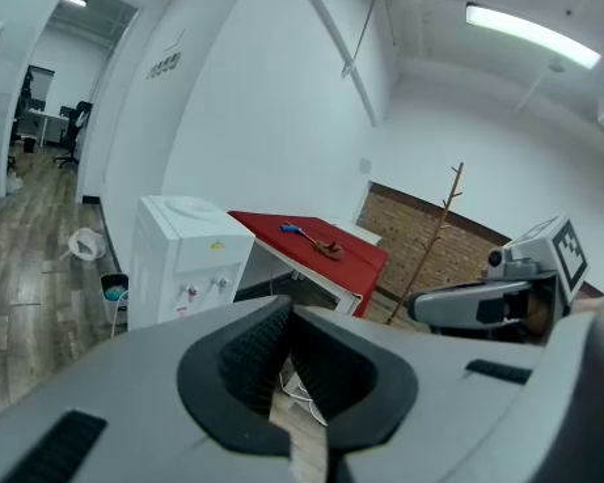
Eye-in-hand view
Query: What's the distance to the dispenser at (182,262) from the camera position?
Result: 434 mm
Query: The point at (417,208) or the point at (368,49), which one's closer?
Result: the point at (368,49)
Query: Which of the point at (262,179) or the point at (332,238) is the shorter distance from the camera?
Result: the point at (262,179)
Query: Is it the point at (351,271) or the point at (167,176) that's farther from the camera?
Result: the point at (351,271)
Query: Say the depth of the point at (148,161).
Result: 746 mm
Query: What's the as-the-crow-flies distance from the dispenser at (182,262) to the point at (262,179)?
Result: 843 mm
